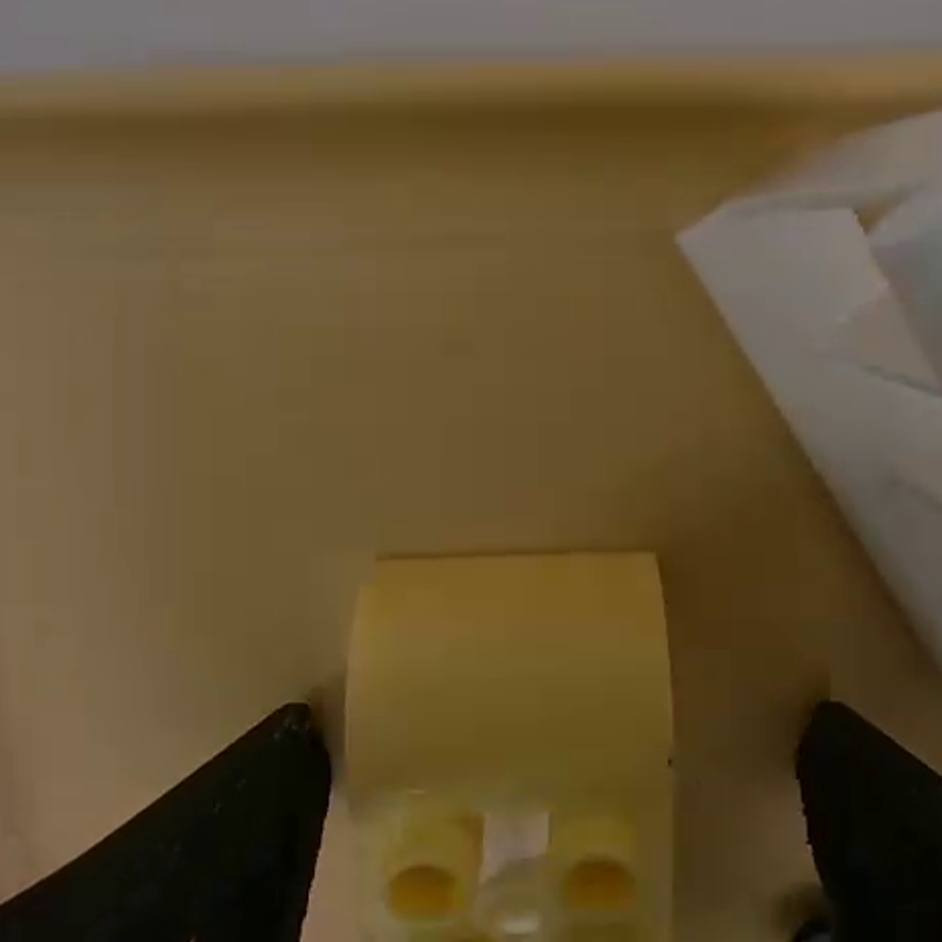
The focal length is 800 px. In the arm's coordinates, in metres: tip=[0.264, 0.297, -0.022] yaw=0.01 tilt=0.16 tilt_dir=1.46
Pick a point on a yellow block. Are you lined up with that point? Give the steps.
Yellow block: pixel (508, 668)
Where the gripper would land: (559, 750)
Gap right in the picture ≈ -0.005 m
Gap up in the picture ≈ 0.018 m
Picture right, in the arm's axes = (cos(yaw), sin(yaw)) = (cos(0.01), sin(0.01)) = (1.000, 0.010)
Picture up, in the arm's axes = (-sin(yaw), cos(yaw)) = (-0.010, 1.000)
Move = gap right * picture right + gap up * picture up = -0.005 * (1.000, 0.010) + 0.018 * (-0.010, 1.000) = (-0.005, 0.018) m
Goal = tip + move = (0.264, 0.297) + (-0.005, 0.018) = (0.259, 0.315) m
Distance to move = sqrt((-0.005)^2 + 0.018^2) = 0.019 m
Lined up (within 0.02 m)? 0.019 < 0.02, so yes
